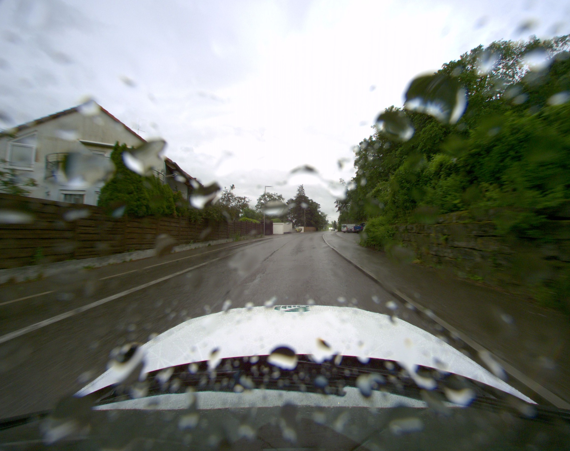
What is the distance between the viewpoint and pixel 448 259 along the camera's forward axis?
257 inches

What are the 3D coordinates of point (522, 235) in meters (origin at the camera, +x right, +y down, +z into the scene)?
(4.93, 0.23, 4.50)

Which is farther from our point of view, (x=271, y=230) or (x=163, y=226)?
(x=271, y=230)

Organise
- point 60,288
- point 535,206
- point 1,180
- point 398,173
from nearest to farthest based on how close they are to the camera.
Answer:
point 535,206 → point 60,288 → point 1,180 → point 398,173

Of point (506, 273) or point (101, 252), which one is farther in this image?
point (101, 252)

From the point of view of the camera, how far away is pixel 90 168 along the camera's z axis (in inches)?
398

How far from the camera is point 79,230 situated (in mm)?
6947

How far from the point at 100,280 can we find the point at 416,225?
10.9 meters

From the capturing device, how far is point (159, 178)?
1316 centimetres

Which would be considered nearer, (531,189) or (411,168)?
(531,189)

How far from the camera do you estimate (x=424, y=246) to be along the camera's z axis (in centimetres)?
775

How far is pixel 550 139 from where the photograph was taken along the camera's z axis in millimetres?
4527

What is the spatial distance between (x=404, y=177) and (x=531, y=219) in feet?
20.8

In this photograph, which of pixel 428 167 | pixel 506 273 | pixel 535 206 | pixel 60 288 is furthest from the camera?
pixel 428 167

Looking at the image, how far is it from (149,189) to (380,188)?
45.6 feet

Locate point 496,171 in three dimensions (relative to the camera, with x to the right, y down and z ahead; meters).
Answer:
(5.48, -1.38, 5.64)

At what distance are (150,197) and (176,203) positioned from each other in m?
2.59

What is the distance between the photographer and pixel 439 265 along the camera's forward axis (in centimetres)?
695

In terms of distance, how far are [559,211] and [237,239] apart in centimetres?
2078

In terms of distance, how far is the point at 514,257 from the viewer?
457 centimetres

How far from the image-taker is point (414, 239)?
8717 millimetres

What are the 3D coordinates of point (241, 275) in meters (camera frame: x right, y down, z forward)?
(-1.52, 1.62, 6.87)

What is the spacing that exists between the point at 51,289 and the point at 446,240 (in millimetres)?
10836
